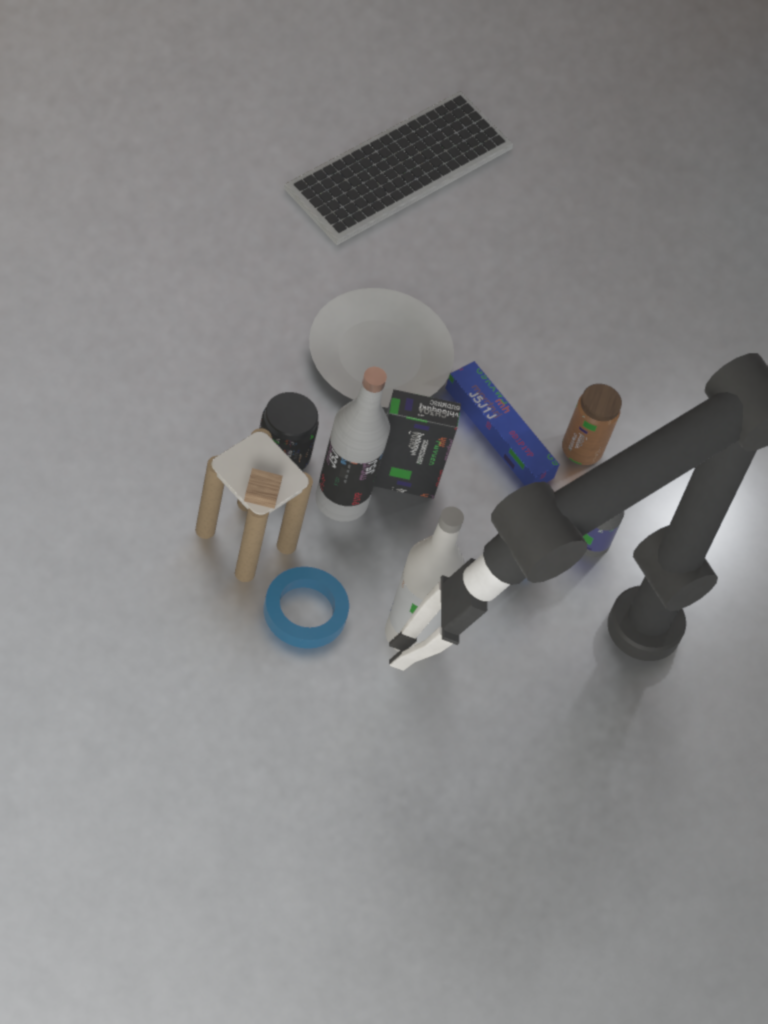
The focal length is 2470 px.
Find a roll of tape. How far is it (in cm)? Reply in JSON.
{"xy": [294, 630], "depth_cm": 332.2}
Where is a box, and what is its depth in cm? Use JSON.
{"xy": [501, 425], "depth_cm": 353.9}
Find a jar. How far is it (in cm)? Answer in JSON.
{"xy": [592, 424], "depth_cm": 348.2}
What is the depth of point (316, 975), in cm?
309.1
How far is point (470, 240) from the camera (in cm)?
376.2
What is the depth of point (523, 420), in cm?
355.0
